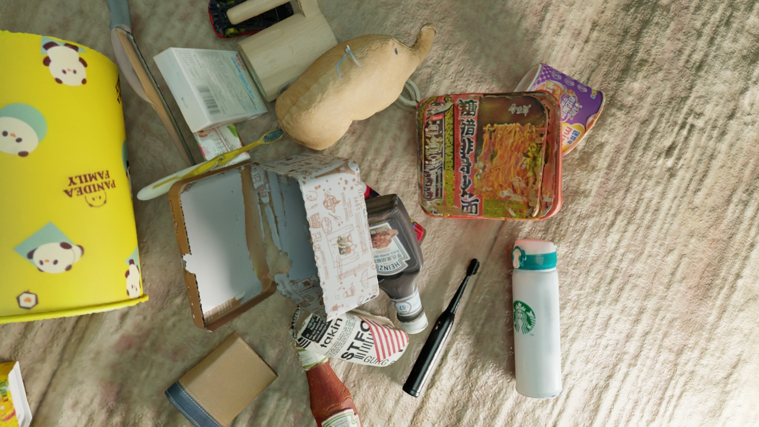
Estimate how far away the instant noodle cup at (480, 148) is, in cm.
71.8
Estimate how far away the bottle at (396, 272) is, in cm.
70.3
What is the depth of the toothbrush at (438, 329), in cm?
77.6
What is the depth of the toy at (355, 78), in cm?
65.2
